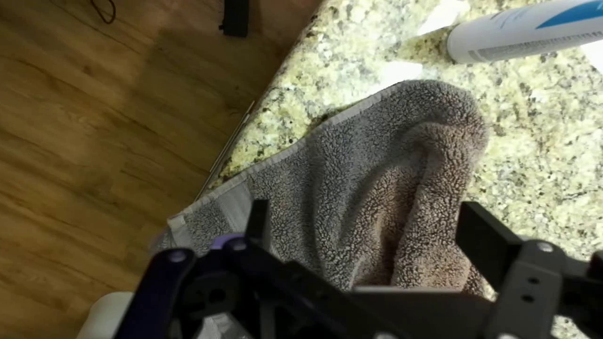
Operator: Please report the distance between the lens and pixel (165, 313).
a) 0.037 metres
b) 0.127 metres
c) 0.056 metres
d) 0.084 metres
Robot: d
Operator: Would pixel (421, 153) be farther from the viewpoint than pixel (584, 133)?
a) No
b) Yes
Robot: a
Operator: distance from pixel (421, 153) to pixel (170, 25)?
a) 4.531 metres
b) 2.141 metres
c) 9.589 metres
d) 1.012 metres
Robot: d
